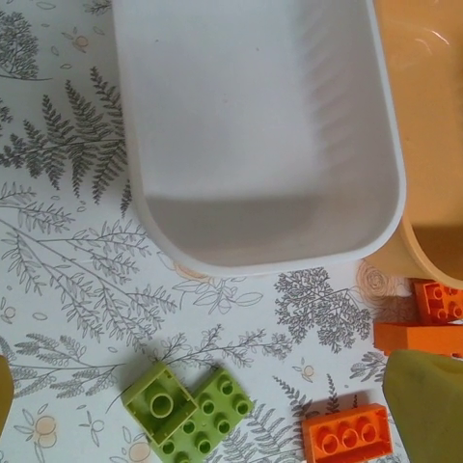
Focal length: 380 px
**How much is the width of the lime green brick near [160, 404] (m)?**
about 0.031m

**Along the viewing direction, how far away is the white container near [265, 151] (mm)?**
about 275mm

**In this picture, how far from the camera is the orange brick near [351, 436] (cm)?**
about 25.5cm

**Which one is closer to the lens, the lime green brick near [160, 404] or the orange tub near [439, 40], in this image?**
the lime green brick

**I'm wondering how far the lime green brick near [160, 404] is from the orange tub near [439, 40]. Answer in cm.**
about 38.8cm

